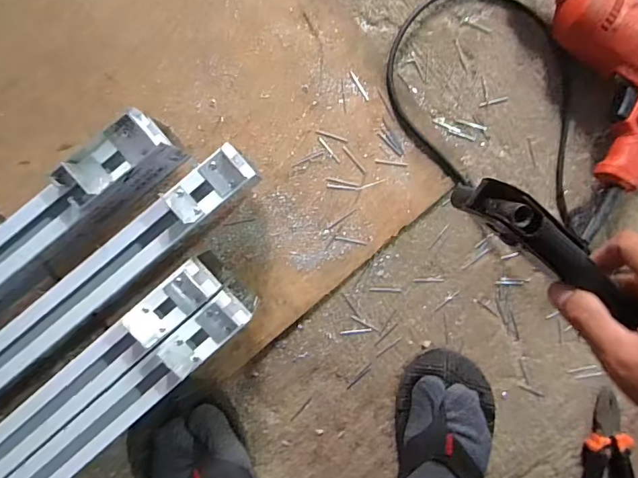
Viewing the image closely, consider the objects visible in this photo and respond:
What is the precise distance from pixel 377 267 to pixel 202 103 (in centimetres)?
25.0

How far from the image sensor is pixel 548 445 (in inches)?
20.48

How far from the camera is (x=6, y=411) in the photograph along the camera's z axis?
391 mm

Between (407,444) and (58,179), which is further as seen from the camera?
(407,444)

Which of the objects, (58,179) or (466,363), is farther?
(466,363)

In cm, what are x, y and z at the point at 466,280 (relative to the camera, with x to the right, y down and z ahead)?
(16.7, 4.7, 50.1)

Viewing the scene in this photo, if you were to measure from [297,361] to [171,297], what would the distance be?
17.8 cm

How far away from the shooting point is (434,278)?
500 mm

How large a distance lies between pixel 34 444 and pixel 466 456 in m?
0.399

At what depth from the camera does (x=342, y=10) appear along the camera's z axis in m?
0.463

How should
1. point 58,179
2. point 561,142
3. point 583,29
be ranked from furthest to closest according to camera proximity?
1. point 561,142
2. point 583,29
3. point 58,179

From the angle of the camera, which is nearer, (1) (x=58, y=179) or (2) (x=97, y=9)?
(1) (x=58, y=179)

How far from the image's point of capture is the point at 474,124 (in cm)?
48.7

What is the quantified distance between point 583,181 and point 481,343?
22.1 cm

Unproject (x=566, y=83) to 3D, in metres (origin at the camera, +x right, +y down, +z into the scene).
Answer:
(0.276, -0.174, 0.483)

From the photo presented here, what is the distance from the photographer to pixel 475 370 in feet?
1.587

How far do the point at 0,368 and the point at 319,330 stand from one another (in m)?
0.282

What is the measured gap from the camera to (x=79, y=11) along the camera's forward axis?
45.0 cm

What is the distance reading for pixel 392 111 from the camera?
47.6 cm

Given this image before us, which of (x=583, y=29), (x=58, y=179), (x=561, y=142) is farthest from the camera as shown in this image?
(x=561, y=142)

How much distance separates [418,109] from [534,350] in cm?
30.7

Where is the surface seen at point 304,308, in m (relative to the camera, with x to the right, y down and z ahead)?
(-0.014, 0.075, 0.493)

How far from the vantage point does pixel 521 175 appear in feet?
1.622
